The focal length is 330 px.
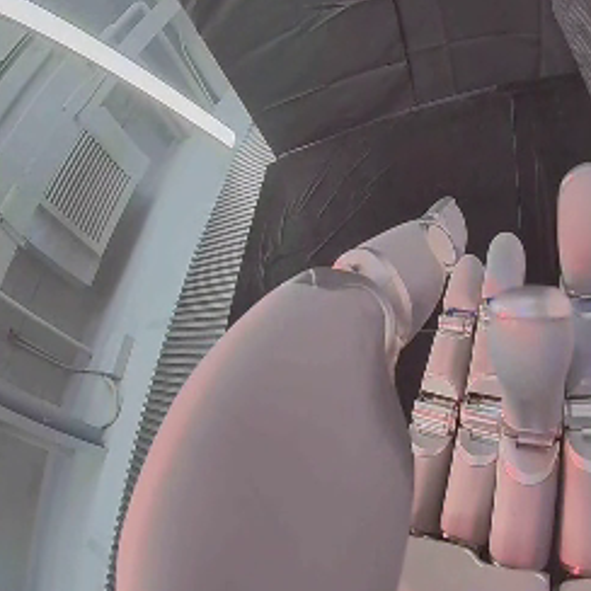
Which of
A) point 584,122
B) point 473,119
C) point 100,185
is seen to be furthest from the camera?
point 100,185

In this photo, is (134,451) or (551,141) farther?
(134,451)

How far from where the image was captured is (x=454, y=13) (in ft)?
2.776

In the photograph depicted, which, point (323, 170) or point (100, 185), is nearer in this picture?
point (323, 170)

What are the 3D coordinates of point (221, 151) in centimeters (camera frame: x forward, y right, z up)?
(187.8, -44.7, 67.0)

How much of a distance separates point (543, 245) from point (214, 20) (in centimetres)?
130.7

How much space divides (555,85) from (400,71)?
0.546m

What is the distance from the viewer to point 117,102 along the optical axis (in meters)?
1.868

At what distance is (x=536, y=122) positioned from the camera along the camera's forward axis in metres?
0.769

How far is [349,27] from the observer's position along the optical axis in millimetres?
1022

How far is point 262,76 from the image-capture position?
4.168 ft

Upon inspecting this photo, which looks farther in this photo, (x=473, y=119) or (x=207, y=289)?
(x=207, y=289)

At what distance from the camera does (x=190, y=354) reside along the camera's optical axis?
1.244 m

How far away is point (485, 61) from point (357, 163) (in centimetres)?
54.4

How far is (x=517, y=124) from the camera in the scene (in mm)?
811

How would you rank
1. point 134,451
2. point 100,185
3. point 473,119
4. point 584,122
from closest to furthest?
point 584,122 → point 473,119 → point 134,451 → point 100,185

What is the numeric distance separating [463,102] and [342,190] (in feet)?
1.639

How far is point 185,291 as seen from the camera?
4.751 ft

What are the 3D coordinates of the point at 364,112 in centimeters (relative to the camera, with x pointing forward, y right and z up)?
(123.2, 25.1, 59.2)

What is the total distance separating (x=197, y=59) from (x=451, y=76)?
2.216 meters

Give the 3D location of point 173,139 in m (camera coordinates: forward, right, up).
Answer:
(2.251, -0.899, 0.892)

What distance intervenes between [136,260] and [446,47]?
5.755 ft

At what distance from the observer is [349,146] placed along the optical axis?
122.1cm
